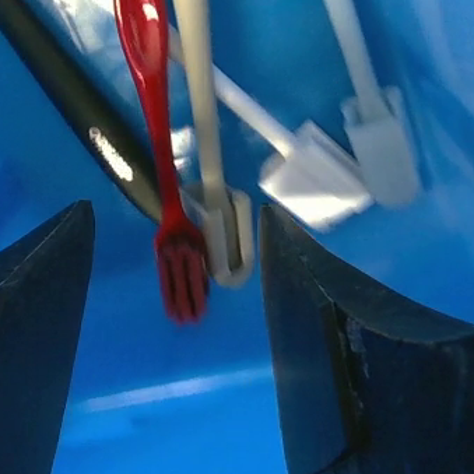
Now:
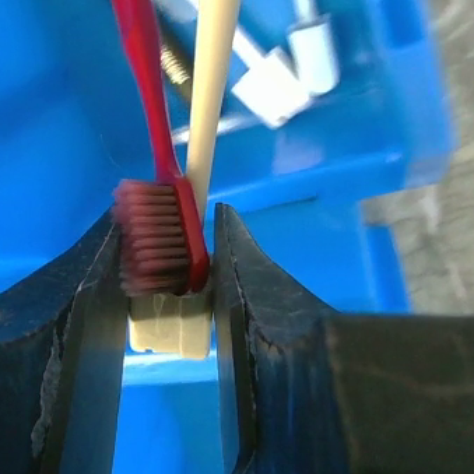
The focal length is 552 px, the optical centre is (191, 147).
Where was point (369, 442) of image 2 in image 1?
on the gripper
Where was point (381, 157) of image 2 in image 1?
out of view
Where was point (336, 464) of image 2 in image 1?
on the gripper
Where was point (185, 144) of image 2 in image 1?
hidden
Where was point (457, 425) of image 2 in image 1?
on the gripper
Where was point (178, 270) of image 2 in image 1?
moved
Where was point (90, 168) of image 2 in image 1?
hidden
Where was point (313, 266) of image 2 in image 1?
hidden
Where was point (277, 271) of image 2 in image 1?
on the gripper
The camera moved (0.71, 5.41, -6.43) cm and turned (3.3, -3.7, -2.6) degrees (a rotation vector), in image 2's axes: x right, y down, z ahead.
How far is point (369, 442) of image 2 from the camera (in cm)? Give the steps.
In image 1: it moves with the camera, so can't triangulate
Estimated depth ≈ 2.9 cm
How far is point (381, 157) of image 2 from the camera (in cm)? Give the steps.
In image 1: out of view, so can't triangulate
Estimated depth ≈ 18.3 cm
